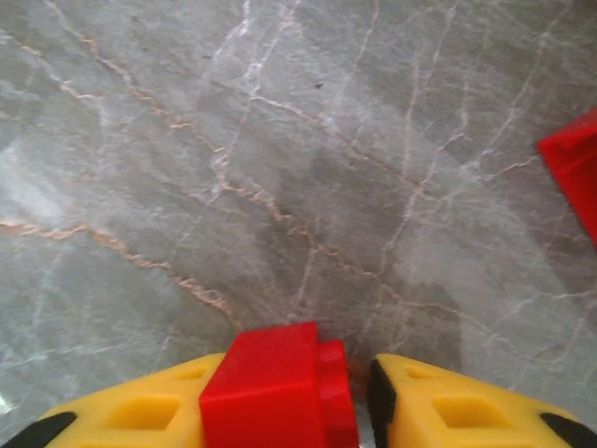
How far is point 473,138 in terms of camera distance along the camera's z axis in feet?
0.28

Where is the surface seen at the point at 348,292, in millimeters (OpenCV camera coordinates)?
(12, 16, 92)

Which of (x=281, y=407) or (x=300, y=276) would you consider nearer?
(x=281, y=407)

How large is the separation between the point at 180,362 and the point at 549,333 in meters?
0.09

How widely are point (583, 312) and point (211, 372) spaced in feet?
0.27

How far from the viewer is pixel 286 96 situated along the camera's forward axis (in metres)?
0.09

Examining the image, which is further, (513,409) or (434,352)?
(434,352)

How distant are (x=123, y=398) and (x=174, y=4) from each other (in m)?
0.09

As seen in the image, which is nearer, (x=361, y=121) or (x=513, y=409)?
(x=513, y=409)

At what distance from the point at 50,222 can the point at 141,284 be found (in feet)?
0.09

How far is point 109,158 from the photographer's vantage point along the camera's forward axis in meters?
0.10

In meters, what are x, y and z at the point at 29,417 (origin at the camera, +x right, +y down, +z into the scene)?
(-0.070, 0.050, 0.102)

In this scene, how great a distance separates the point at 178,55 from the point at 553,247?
9.7cm

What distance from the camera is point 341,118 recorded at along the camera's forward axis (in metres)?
0.09

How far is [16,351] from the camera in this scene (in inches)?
3.98

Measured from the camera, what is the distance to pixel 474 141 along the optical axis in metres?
0.09

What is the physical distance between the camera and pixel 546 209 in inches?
3.39

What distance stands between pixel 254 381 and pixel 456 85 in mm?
75

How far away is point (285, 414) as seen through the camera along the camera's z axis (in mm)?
63

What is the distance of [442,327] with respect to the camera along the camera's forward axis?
9.0cm

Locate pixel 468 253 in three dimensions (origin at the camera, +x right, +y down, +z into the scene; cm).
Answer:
(3.9, 0.7, 8.8)
